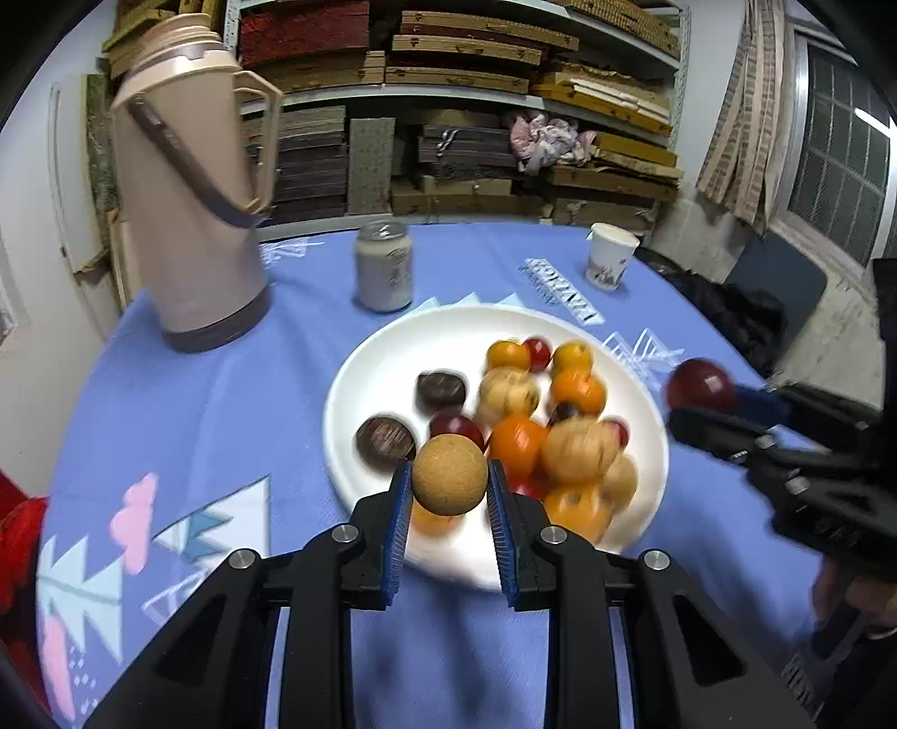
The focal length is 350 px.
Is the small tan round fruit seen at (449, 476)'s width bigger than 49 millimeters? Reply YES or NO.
NO
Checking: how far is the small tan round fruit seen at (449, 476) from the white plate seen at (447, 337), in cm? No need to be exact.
Straight line: 23 centimeters.
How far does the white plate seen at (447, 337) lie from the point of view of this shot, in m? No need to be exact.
Approximately 0.32 meters.
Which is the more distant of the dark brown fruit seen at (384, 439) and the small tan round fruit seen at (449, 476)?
The dark brown fruit lies farther out.
